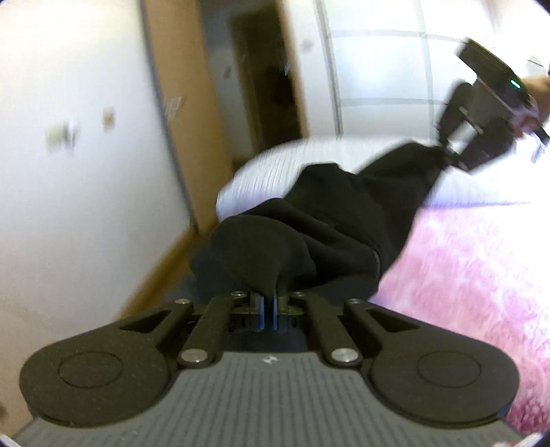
I need to know which is nearer the camera, the white pillow located at (275,168) or the spot at (385,90).
The white pillow located at (275,168)
Need depth of the pink floral bedspread located at (481,261) from the camera.
54.1 centimeters
the spot at (384,116) or the spot at (428,286) nearer to camera
The spot at (428,286)
How far is the spot at (121,392) from where the picture was taken?
4.1 centimeters
Please report the distance between the lens and the spot at (367,422).
3.7 centimeters
what depth is the spot at (367,25) at
151.6 centimeters
